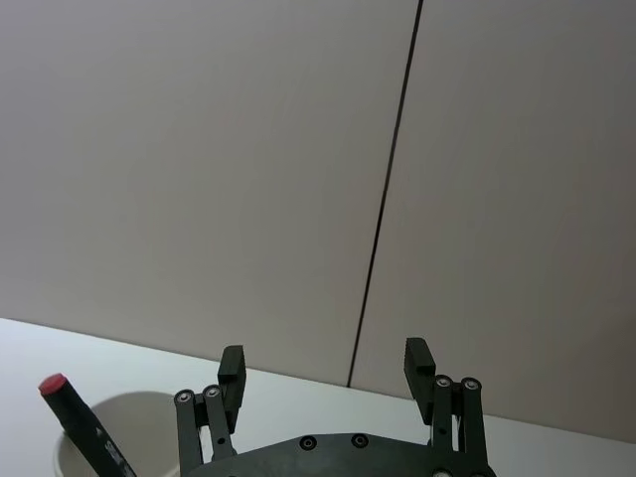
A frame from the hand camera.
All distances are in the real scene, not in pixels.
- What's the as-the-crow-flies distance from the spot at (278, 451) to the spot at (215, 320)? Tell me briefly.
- approx 0.43 m
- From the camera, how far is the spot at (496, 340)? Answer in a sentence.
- The camera is 0.46 m from the spot at (496, 340).
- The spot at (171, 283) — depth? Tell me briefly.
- Estimated at 0.50 m.
